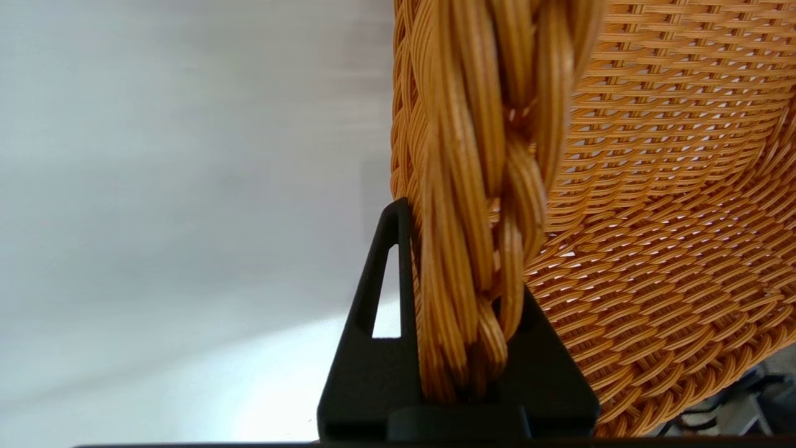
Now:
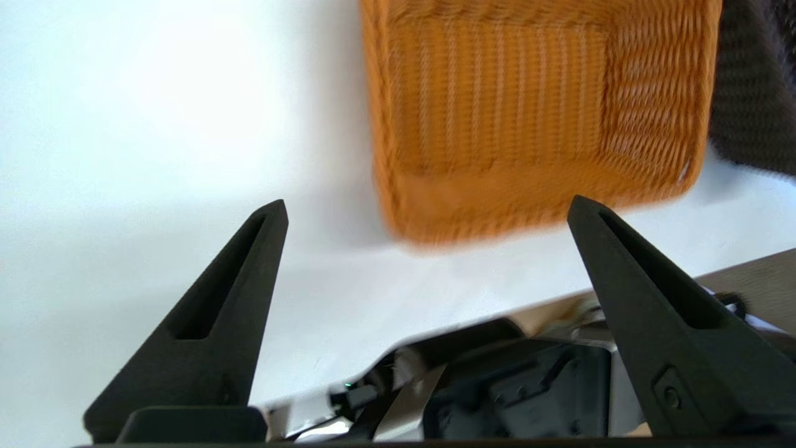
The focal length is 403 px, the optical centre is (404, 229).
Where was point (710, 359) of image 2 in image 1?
on the gripper
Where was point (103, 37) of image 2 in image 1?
out of view
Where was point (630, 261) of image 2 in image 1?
on the gripper
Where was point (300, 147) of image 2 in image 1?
[319, 192]
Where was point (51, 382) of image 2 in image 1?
out of view
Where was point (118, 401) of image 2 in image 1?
on the gripper
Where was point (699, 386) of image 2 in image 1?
on the gripper
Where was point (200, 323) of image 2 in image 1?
on the gripper
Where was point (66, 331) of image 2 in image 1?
out of view
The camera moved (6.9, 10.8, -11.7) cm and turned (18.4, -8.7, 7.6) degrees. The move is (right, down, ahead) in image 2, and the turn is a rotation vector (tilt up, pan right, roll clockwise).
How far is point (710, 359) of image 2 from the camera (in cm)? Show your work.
In image 1: it moves with the camera, so can't triangulate
Depth ≈ 6.9 cm
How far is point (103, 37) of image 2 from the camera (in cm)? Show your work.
In image 1: out of view, so can't triangulate
Depth ≈ 24.5 cm
